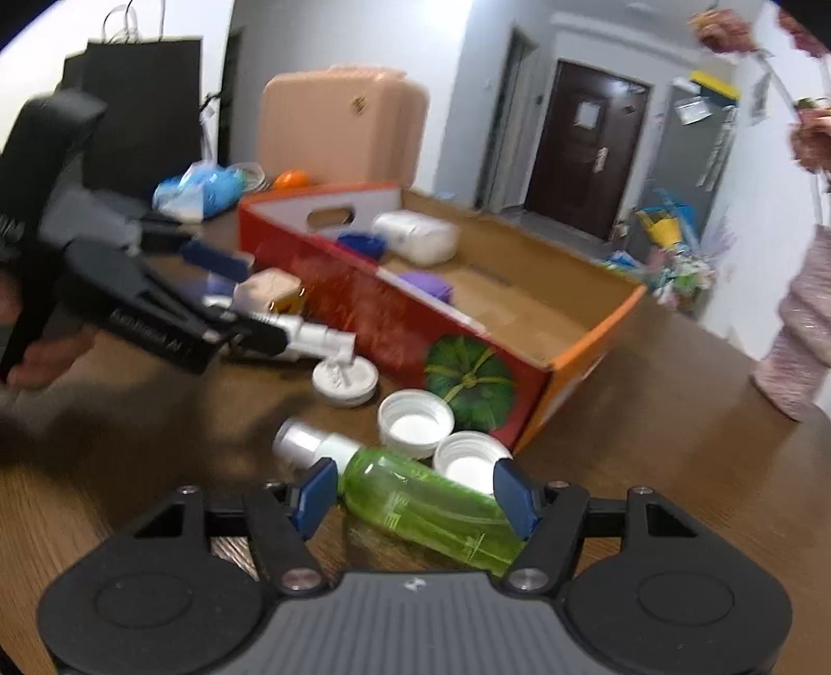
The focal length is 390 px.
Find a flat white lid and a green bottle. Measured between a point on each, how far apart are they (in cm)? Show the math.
Flat white lid: at (345, 381), depth ≈ 22.9 cm
Green bottle: at (430, 511), depth ≈ 15.0 cm
Offset across the image ≈ 7.0 cm
Depth offset = 22.9 − 15.0 = 7.9 cm
Total distance = √(offset across the image² + depth offset²) = √(7.0² + 7.9²) = 10.6 cm
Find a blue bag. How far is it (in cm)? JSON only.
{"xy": [203, 189], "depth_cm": 43.6}
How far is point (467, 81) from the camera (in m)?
2.255
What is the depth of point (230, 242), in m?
0.403
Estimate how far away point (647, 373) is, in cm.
32.3
